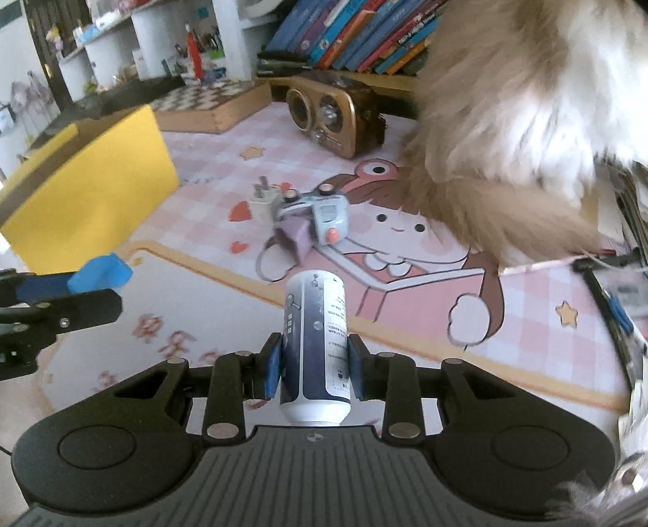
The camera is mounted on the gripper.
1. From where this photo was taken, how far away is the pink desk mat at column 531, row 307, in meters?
0.204 m.
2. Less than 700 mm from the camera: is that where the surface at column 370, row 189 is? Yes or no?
Yes.
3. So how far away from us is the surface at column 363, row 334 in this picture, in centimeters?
20.7 cm.
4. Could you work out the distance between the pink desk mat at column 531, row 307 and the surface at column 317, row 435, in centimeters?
22.4 cm.
